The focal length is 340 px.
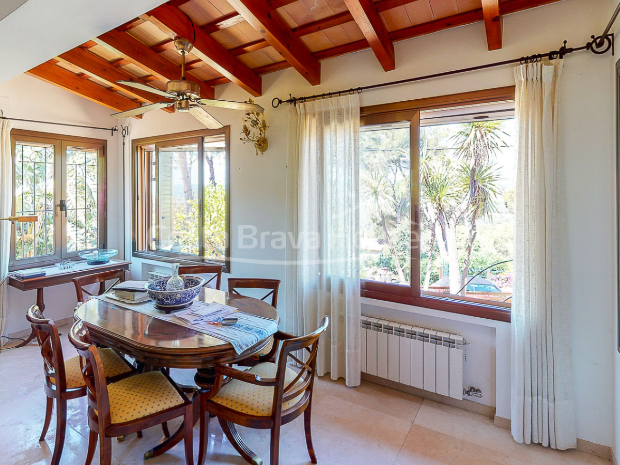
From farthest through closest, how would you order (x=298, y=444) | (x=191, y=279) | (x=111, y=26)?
(x=191, y=279), (x=298, y=444), (x=111, y=26)

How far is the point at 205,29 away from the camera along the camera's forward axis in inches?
101

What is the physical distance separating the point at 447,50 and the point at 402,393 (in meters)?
2.58

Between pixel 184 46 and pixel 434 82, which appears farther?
pixel 434 82

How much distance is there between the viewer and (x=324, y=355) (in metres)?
2.93

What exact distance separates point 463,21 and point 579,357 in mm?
2230

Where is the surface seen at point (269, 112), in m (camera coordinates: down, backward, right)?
(-1.14, -3.20, -0.40)

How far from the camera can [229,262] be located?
3.51 m

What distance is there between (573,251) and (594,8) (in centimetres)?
141

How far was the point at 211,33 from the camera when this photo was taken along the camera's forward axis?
2.62 meters

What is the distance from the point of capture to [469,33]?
238 cm

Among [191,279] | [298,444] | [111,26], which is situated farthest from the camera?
[191,279]

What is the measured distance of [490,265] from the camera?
2582 mm

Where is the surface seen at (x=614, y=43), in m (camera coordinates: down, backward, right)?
(-1.05, -2.03, 1.69)

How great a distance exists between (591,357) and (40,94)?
532 cm

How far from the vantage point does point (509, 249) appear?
2.51 meters

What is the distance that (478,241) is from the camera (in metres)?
2.61

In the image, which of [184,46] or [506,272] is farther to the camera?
[506,272]

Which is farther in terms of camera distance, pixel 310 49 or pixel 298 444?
pixel 310 49

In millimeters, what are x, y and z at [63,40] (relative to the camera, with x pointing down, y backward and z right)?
(-1112, -1836, -1430)

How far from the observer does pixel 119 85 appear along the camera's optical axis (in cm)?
332

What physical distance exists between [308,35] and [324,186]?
1.16 metres

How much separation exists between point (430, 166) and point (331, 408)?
1.98 m
